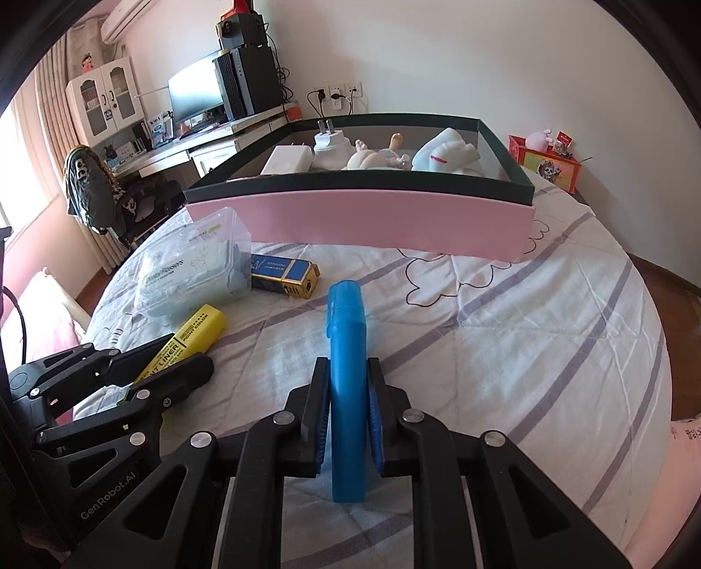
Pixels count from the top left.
Report the point-to-point distance between the pink box at column 359, row 218 and the charger at column 289, row 159. Measure in cm. Roughly is fine. Answer in JSON. -> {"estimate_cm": 11}
How much distance separates the camera from the charger at column 289, row 159 (cm)? Roughly is fine. Answer in JSON. -> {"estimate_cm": 23}
Give me the depth of the pink box at column 359, row 218. Measure in cm. Roughly is fine. Answer in JSON. -> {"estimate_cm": 18}
Distance of point column 197, row 239 from the lens (cm)? Roughly is fine. Answer in JSON. -> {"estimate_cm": 15}
Now find how far point column 363, row 420 is from point column 538, row 377. Measure in cm. Roughly is fine. Answer in JSON. -> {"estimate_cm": 9}
How far does point column 363, row 420 lie from the point of view of this shot (cm)? Roughly is fine. Answer in JSON. -> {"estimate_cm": 9}
